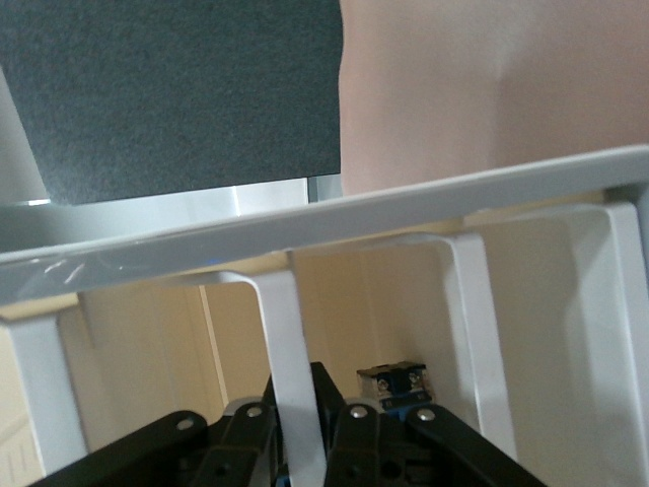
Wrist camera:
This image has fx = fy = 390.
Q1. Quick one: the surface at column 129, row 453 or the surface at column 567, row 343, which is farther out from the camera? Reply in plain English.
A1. My answer is the surface at column 567, row 343.

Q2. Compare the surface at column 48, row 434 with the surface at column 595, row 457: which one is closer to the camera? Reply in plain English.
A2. It looks like the surface at column 48, row 434 is nearer.

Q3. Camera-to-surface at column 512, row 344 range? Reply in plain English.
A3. About 21.1 cm from the camera.

